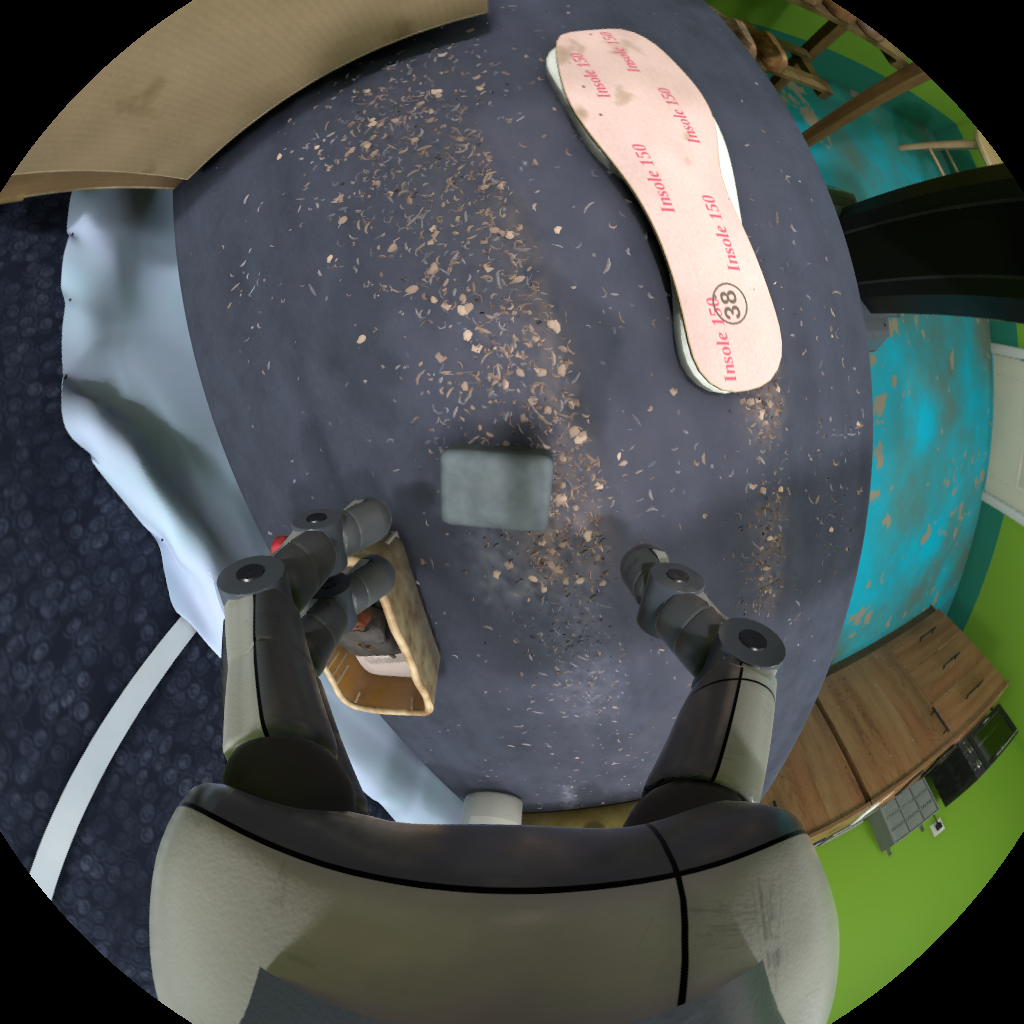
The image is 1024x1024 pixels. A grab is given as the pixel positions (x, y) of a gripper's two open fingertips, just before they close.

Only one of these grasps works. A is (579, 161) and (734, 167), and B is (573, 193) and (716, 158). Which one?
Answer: A

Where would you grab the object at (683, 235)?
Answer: [[594, 187], [743, 175]]

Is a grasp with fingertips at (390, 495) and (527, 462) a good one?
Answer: No

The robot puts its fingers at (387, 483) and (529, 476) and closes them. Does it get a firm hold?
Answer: No

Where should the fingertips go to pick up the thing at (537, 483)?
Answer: [[496, 535], [499, 422]]

